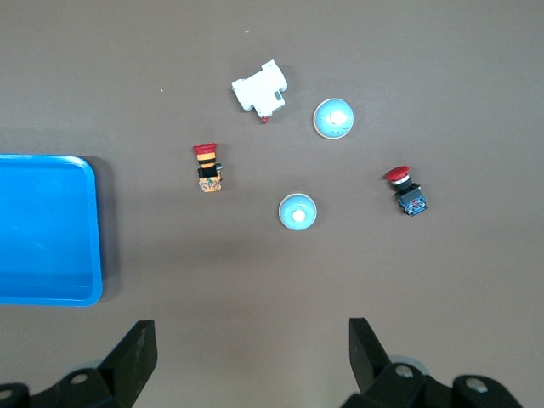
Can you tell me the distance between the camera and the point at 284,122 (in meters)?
0.54

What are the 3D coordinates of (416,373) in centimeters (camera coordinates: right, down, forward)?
(4.5, 5.3, 10.3)

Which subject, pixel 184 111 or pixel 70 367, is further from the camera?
pixel 70 367

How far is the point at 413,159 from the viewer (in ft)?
1.79

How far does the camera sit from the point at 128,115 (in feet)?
1.79

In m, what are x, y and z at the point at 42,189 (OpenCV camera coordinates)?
(-0.402, -0.027, 0.568)

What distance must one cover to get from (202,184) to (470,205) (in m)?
0.45

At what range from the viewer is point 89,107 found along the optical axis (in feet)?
1.79

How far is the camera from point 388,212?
0.56 meters

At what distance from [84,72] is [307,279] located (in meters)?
0.51

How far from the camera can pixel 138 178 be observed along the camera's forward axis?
56.3 cm

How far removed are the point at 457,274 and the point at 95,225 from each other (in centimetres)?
63.0

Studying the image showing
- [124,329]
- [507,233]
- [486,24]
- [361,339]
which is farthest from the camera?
[124,329]

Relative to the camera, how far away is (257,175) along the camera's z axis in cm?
55.8

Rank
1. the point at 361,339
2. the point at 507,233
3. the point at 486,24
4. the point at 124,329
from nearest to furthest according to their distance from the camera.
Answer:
1. the point at 361,339
2. the point at 486,24
3. the point at 507,233
4. the point at 124,329

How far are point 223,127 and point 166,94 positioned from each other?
0.11 meters

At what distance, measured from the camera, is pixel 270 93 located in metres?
0.50

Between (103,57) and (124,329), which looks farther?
(124,329)

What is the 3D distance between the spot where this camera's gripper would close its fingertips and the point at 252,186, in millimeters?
409

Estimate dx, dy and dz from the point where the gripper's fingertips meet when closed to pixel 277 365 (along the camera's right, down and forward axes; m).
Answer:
(0.018, 0.242, 0.454)

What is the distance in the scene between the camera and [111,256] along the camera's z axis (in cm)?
58.8

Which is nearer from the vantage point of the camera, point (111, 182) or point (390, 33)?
point (390, 33)

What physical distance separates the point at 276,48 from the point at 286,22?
0.04 meters

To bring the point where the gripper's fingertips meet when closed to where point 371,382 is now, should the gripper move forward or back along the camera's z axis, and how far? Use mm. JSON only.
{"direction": "back", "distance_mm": 50}

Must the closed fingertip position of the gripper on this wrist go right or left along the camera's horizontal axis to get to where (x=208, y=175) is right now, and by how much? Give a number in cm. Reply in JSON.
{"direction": "left", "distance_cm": 9.5}

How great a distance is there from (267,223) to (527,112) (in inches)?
18.19

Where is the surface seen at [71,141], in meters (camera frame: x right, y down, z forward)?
(-0.344, -0.109, 0.555)
